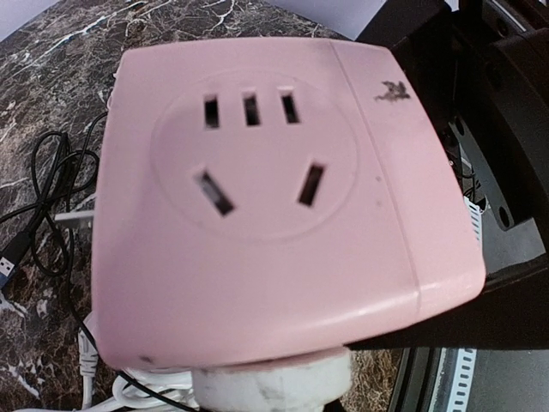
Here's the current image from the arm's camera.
<question>Estimate the camera's range to the white plug seen at x=274, y=382.</question>
<answer>43 mm</answer>
<question>Estimate the camera's range to the pink cube socket seen at x=266, y=197.</question>
<answer>39 mm</answer>
<question>Estimate the camera's range to the spot at pixel x=44, y=313.</question>
<answer>188 mm</answer>
<question>Estimate the camera's range to the spot at pixel x=508, y=262.</question>
<answer>354 mm</answer>
<question>Estimate the camera's range to the spot at pixel x=515, y=158.</question>
<answer>68 mm</answer>
<question>Estimate the camera's range to the spot at pixel x=485, y=345.</question>
<answer>45 mm</answer>
<question>how far away is the spot at pixel x=397, y=18 from the camera in this shot</question>
<answer>65 mm</answer>
